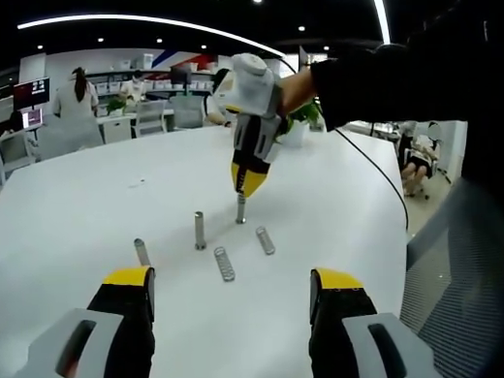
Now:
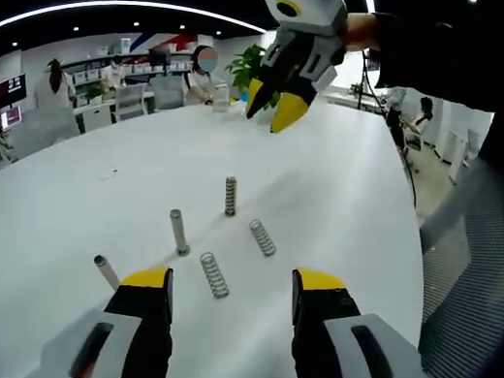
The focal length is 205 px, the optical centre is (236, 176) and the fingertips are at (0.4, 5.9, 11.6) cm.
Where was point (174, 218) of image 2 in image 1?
[197, 218]
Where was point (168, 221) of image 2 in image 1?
[191, 220]
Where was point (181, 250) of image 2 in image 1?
[200, 245]
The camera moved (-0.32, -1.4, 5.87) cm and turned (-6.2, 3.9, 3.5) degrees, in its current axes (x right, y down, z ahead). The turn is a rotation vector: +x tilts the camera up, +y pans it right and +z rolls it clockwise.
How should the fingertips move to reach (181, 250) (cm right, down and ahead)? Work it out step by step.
Match in image 1: (200, 245)
Lens distortion: small
Corrected for the turn = (200, 245) rotated by (6.2, -3.9, -3.5) degrees = (190, 224)
Parallax in y = 224 - 250 = -26 px
Pixels from centre = 224 - 176 = 48 px
Depth = (focal length * move down - pixels from centre * move ahead) / parallax = (205 * (-1.4) - 48 * 5.87) / (-26) = (-287 - 281.76) / (-26) = -568.76 / (-26) = 21.9 cm
Right of the camera: about -6.3 cm
Down from the camera: about 8.5 cm
From the fingertips = (right, down, depth) - fingertips = (-6.3, 8.5, 21.9) - (0.4, 5.9, 11.6) = (-6.7, 2.6, 10.3) cm
Would closing now pinch that exact spot? no
